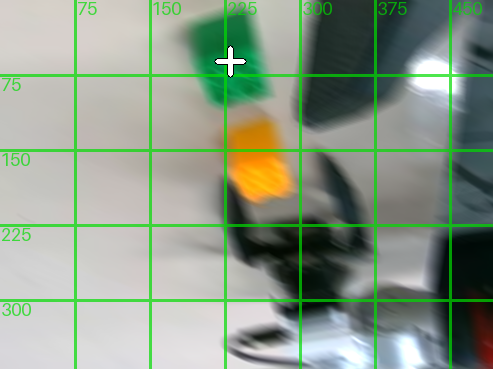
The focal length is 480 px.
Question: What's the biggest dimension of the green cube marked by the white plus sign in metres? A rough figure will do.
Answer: 0.05 m

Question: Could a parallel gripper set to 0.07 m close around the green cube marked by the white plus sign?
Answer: Yes

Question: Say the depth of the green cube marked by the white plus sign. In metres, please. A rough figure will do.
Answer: 0.22 m

